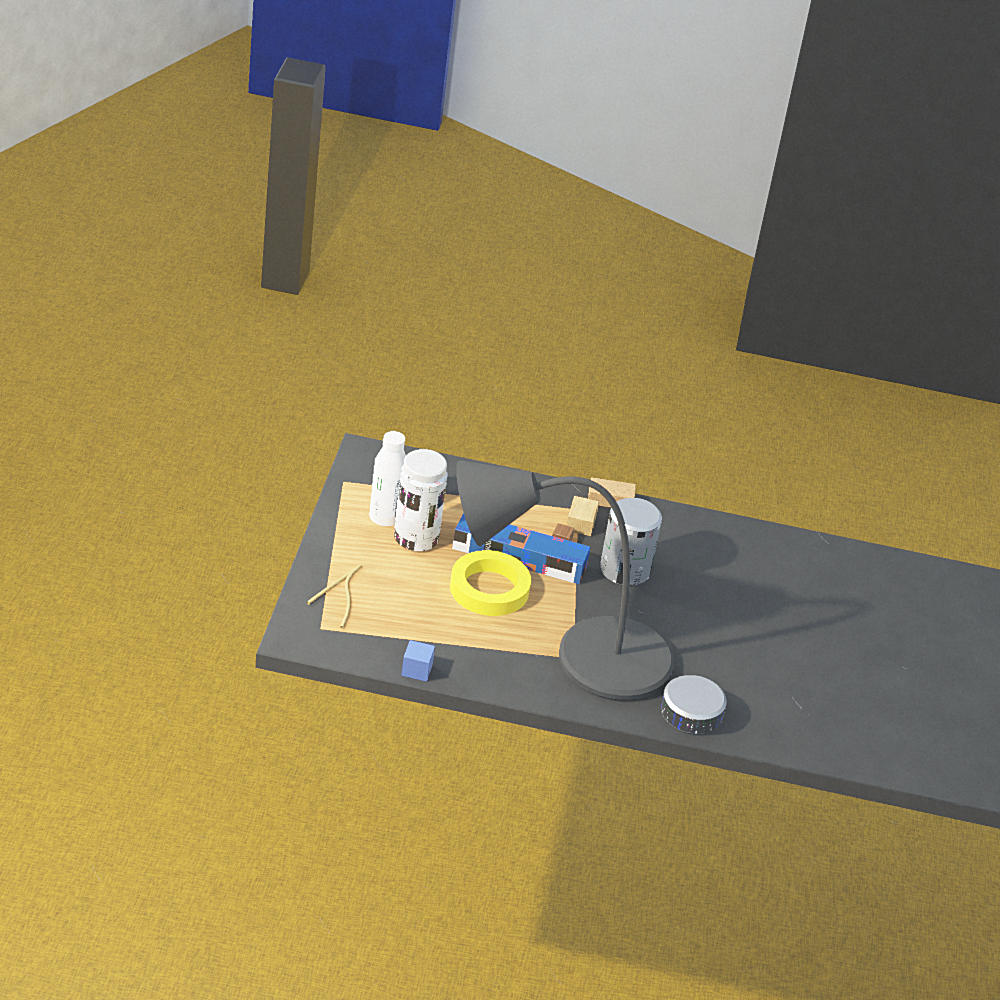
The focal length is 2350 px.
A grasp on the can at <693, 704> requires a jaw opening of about 0.08 m.
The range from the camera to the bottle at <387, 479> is 3.36 m.
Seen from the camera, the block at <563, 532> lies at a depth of 3.42 m.
